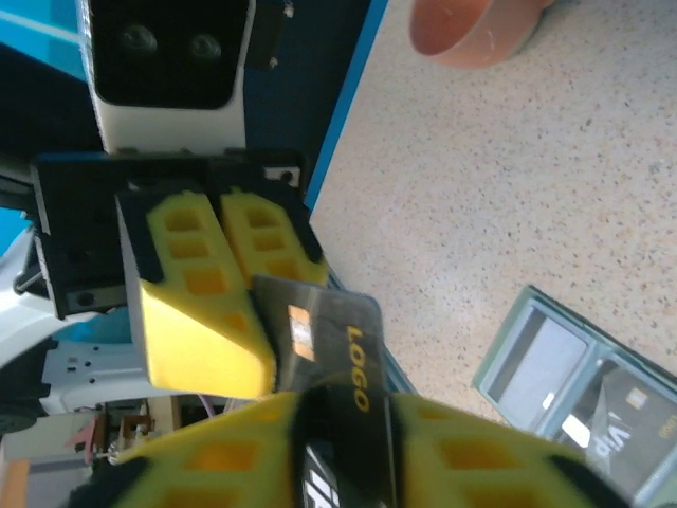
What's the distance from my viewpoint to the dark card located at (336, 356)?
0.08 m or so.
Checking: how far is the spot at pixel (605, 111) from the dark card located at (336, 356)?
It comes to 0.33 m.
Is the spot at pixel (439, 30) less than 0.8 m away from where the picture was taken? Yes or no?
Yes
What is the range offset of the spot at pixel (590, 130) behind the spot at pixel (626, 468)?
Estimated 0.06 m.
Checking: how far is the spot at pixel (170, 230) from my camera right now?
Approximately 0.12 m.
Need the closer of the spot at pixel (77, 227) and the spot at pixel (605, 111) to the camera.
It's the spot at pixel (77, 227).
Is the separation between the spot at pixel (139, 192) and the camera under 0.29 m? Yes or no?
Yes
